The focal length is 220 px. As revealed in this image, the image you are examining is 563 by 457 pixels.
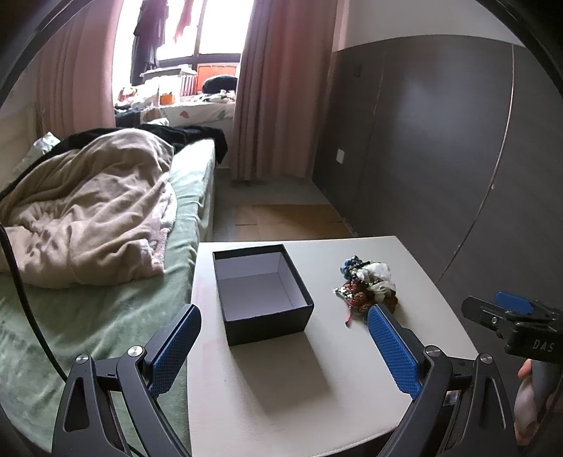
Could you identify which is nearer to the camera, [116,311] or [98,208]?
[116,311]

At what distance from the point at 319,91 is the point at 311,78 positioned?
12.0 cm

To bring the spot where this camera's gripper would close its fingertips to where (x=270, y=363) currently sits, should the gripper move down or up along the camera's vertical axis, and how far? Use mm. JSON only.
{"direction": "down", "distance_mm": 105}

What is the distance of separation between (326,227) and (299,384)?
112.3 cm

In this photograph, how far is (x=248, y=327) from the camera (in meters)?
0.219

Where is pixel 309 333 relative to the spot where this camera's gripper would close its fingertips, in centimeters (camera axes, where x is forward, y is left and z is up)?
(13.6, -3.5, -8.2)

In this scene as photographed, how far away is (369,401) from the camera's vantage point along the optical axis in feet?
0.624

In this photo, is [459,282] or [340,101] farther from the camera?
[340,101]

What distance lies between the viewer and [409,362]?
6.3cm

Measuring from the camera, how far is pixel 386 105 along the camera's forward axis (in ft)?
2.704

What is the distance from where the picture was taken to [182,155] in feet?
2.635

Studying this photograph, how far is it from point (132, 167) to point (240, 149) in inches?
43.67

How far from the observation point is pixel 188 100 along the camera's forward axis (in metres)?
1.558

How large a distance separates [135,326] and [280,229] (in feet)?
3.347

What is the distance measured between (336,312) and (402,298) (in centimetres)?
13.0

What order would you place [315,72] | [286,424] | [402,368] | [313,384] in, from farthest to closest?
[315,72]
[313,384]
[286,424]
[402,368]

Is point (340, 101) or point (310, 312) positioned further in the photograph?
point (340, 101)

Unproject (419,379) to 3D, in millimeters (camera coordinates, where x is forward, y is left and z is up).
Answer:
(55, -49, -49)

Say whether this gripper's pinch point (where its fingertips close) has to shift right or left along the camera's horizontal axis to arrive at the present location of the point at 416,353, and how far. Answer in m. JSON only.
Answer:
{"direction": "right", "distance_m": 0.052}

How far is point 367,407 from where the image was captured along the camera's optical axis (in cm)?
18.4

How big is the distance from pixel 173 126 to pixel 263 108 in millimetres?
682

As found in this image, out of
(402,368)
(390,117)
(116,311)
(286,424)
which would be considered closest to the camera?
(402,368)

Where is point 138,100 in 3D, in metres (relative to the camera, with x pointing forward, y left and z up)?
(1.428, 1.439, 1.436)

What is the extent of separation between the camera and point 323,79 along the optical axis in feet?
4.029

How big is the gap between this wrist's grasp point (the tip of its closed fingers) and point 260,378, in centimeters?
14.3

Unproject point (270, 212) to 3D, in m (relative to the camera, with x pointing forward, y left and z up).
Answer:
(1.347, 0.080, 0.201)

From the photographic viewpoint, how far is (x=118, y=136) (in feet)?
1.459
